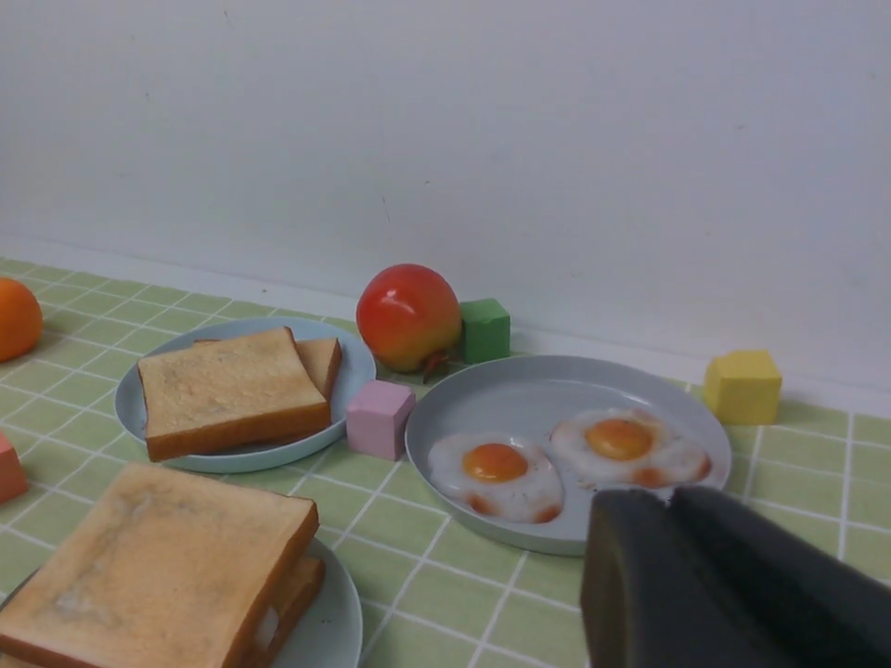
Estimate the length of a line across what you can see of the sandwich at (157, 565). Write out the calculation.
True size ~ 13.8 cm
Endpoints: (43, 565), (325, 565)
Size in pixels = 325 - 43 = 282 px
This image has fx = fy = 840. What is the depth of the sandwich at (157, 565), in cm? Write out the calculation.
Depth = focal length * true size / size in pixels = 840 * 13.8 / 282 = 41.1 cm
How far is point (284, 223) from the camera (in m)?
0.749
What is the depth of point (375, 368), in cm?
58.9
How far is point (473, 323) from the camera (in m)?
0.608
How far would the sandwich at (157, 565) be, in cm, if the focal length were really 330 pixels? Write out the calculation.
Depth = focal length * true size / size in pixels = 330 * 13.8 / 282 = 16.1 cm
